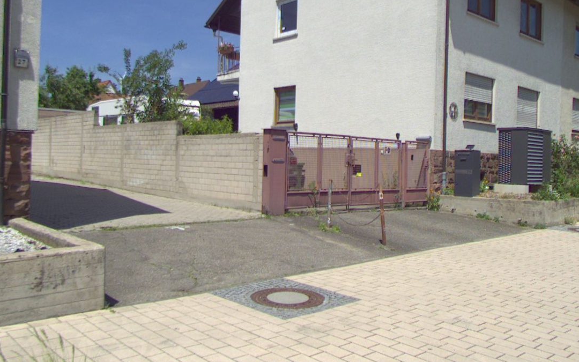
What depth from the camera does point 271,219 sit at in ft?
32.0

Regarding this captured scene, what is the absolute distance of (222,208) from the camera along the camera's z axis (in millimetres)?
10940

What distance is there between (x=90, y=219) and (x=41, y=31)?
3.07m

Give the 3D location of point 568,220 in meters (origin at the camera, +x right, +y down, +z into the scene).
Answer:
(6.48, 0.88, 12.66)

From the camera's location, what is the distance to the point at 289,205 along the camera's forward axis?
10.6 meters

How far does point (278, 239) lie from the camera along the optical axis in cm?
851

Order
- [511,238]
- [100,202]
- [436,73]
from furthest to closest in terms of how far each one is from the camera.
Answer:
[436,73] → [100,202] → [511,238]

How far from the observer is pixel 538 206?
12097 millimetres

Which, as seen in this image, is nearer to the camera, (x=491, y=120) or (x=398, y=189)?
(x=398, y=189)

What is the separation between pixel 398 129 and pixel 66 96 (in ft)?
78.1

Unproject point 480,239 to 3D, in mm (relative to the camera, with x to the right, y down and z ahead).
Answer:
(3437, 1013, 9750)

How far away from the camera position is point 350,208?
1201cm

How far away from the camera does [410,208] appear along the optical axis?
42.9 ft

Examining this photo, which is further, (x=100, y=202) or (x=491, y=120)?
(x=491, y=120)

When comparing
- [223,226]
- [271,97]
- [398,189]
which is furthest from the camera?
[271,97]

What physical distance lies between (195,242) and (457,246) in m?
4.35

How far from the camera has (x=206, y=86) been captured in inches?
1214

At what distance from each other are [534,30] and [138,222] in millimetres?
15970

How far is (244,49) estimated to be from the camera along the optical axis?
1975 centimetres

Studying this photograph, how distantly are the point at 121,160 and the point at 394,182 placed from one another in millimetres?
7768

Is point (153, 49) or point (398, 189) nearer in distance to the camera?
point (398, 189)

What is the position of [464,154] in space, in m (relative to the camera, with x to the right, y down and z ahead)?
(4.34, -0.65, 13.40)

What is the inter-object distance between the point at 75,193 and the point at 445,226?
8838mm
